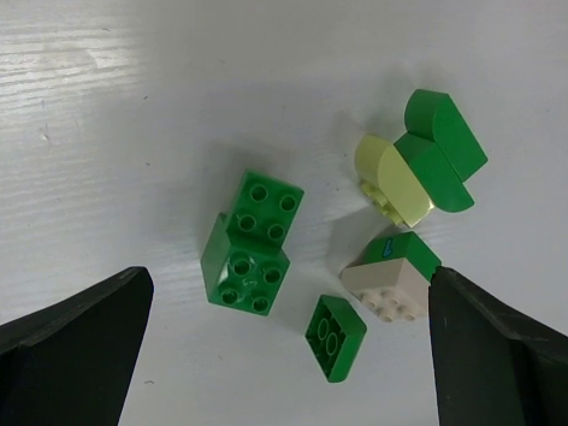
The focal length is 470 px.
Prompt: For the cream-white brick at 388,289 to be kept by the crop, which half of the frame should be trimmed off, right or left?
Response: left

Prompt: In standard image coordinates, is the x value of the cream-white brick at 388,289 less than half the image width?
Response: no

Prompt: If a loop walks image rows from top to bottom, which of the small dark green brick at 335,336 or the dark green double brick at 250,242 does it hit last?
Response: the small dark green brick

